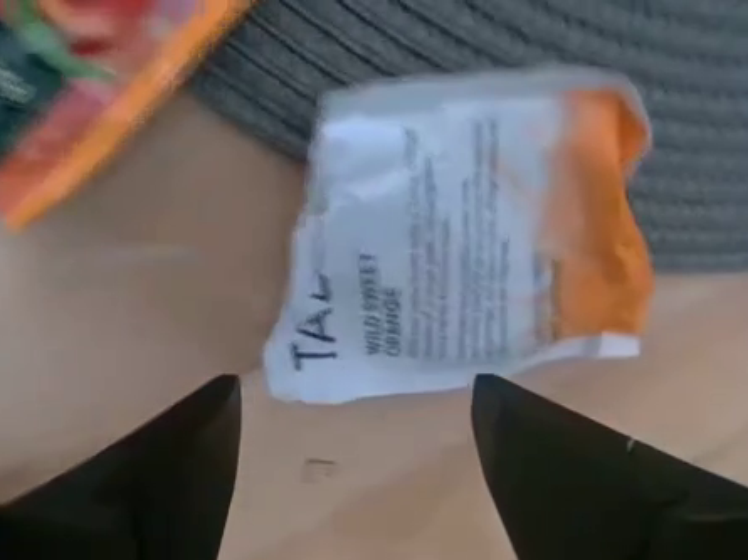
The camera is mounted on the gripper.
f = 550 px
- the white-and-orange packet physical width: 2.7 inches.
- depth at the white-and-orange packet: 4.1 inches.
